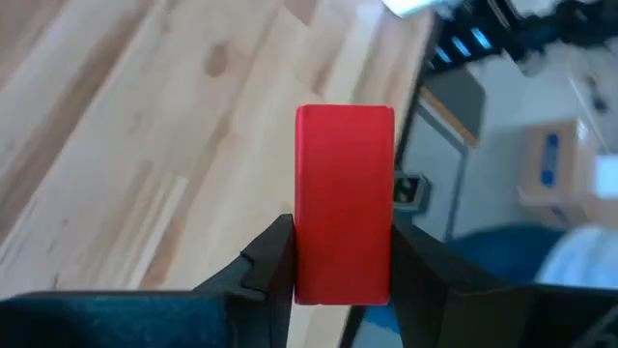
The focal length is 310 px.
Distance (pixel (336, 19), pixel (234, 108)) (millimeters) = 182
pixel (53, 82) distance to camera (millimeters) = 219
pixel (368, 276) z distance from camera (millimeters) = 94
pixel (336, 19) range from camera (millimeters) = 377
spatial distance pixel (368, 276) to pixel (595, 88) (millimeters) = 5194
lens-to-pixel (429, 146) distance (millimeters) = 2018
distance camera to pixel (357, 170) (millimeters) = 93
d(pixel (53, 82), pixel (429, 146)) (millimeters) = 2036
